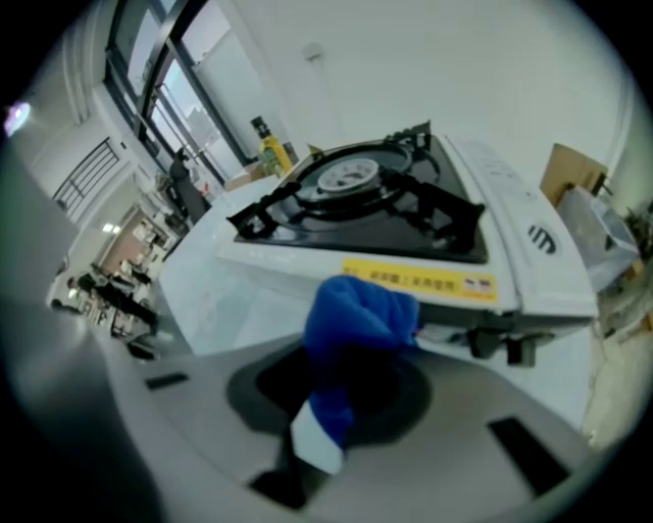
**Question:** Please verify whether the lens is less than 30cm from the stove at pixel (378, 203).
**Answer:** yes

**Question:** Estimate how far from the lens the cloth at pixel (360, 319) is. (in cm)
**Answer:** 7.9cm

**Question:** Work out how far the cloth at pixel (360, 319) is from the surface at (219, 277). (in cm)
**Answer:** 29.9cm

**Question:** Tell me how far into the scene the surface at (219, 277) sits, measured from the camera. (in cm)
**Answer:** 26.3cm

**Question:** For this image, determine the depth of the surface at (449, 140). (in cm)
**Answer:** 13.9cm

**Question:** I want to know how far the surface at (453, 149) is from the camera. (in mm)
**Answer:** 125mm

